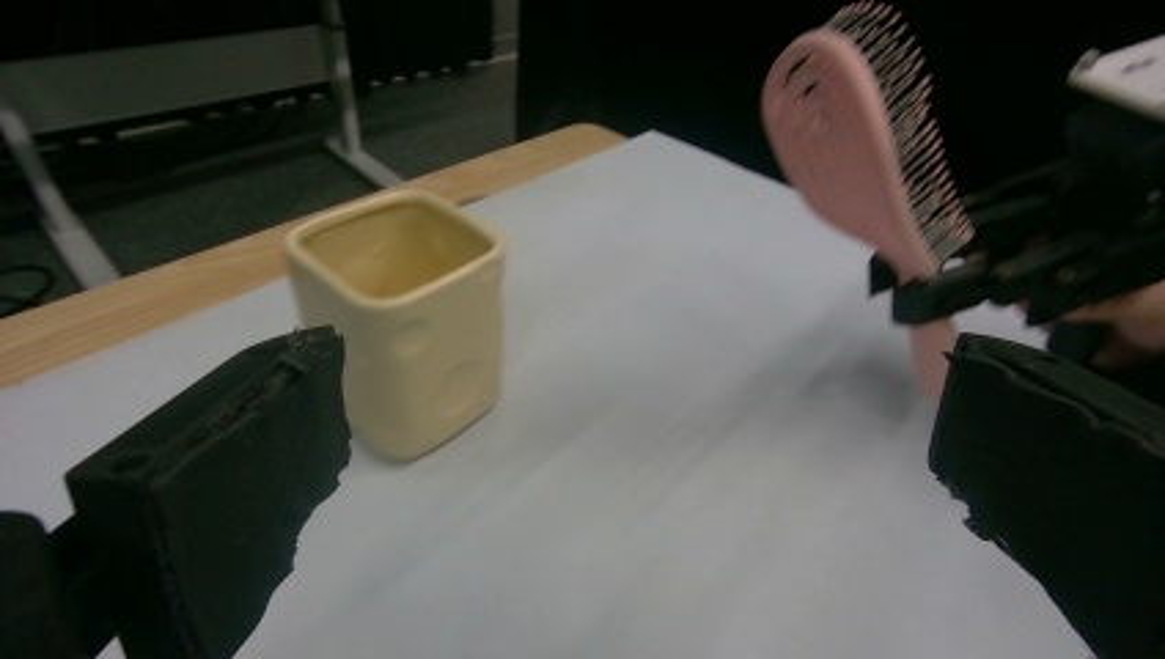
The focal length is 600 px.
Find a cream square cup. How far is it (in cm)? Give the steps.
Pixel: (394, 259)
Edge pixels: (363, 200), (471, 423)
Apparent span = √((471 − 363)² + (423 − 200)²) = 248 px
True span ≈ 12.9 cm
Depth = focal length × true span / apparent span = 600 × 12.9 / 248 = 31.2 cm
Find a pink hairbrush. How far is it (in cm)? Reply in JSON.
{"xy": [850, 130], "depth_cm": 21.9}
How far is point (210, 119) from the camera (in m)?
1.928
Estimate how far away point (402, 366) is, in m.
0.264
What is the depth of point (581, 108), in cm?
155.7
